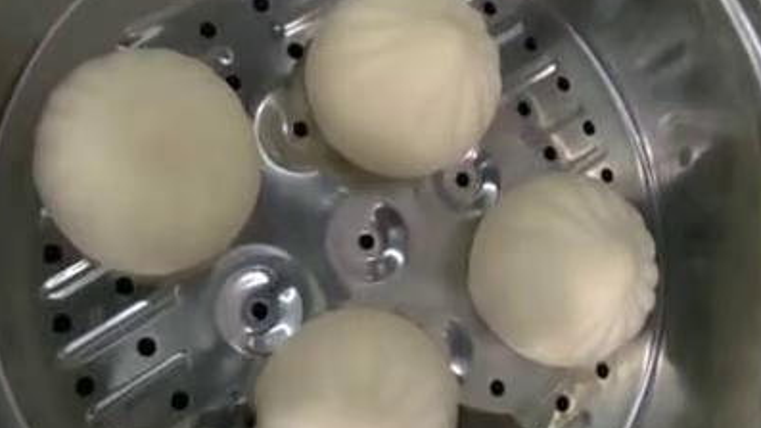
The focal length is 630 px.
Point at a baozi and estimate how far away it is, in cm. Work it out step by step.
Location: (146, 160)
Edges: (113, 54), (178, 271)
Apparent span = sqrt((178 - 113)**2 + (271 - 54)**2) = 227 px
True span ~ 7.1 cm
Depth = focal length * true span / apparent span = 630 * 7.1 / 227 = 19.7 cm
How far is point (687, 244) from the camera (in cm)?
24.5
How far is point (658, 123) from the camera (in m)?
0.256
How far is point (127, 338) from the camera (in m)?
0.226
